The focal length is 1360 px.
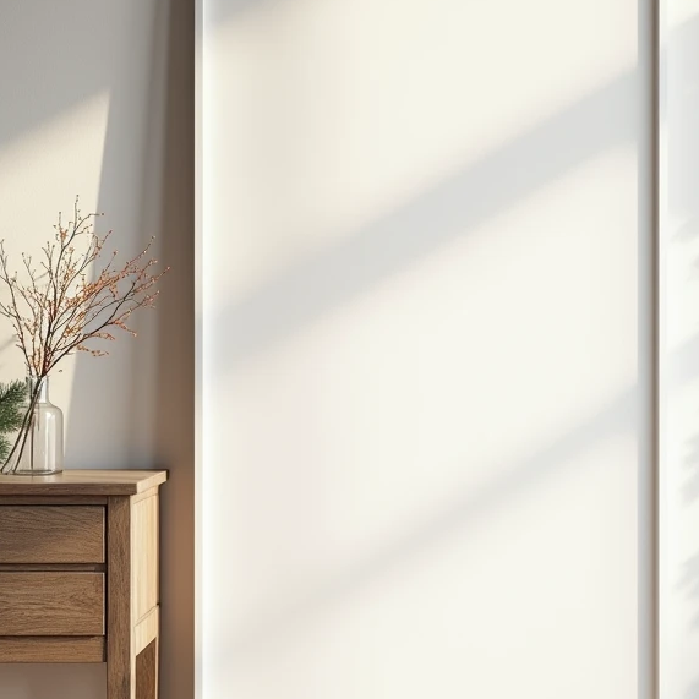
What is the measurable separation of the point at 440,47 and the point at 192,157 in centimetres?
60

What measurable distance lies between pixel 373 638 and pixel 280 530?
308 mm

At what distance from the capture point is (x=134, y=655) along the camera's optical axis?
8.69 ft

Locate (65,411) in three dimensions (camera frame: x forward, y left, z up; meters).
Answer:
(3.06, 0.63, -0.14)

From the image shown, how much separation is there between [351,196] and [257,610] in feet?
3.03

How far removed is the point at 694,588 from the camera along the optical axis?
298cm

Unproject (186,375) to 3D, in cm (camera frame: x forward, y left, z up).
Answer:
(306, 36, -6)

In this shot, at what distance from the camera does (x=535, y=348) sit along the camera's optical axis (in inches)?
116

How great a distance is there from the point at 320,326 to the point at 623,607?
90cm

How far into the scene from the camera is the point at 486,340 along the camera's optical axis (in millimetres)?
2961

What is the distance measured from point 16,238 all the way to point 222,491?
2.41 feet

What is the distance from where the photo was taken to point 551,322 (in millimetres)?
2960

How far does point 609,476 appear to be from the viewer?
2.94 meters

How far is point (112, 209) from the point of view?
3071 mm

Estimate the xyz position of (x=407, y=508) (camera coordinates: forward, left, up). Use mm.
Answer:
(2949, -125, -346)

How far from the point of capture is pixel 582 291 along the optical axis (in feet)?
9.71

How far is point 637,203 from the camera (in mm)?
2966

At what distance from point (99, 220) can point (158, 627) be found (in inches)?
36.0
